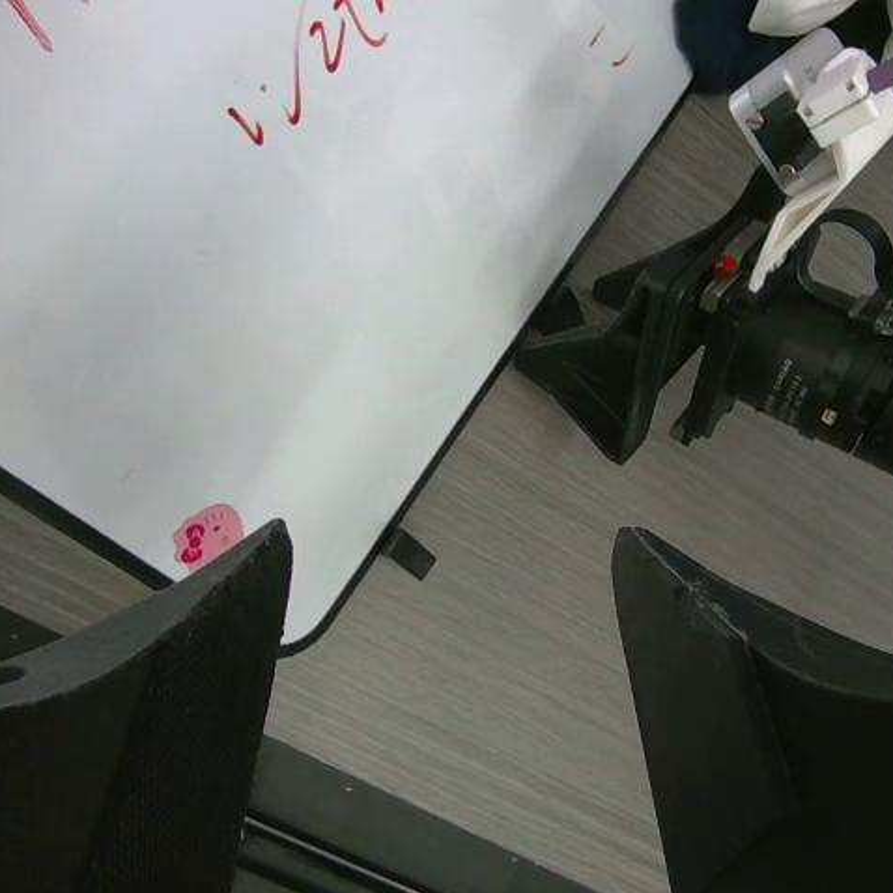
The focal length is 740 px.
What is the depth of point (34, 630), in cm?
30.5
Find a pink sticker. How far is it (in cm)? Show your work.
Position in the image: (213, 531)
Endpoints: (175, 556), (237, 514)
Size in the image = sqrt((237 - 175)^2 + (556 - 514)^2) = 75 px
Physical size: about 2.4 cm
Depth = focal length * physical size / size in the image = 740 * 2.4 / 75 = 23.7 cm
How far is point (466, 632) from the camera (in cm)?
36.2
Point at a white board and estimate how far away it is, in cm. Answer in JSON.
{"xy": [170, 316], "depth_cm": 20.9}
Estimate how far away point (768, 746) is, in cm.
7.6
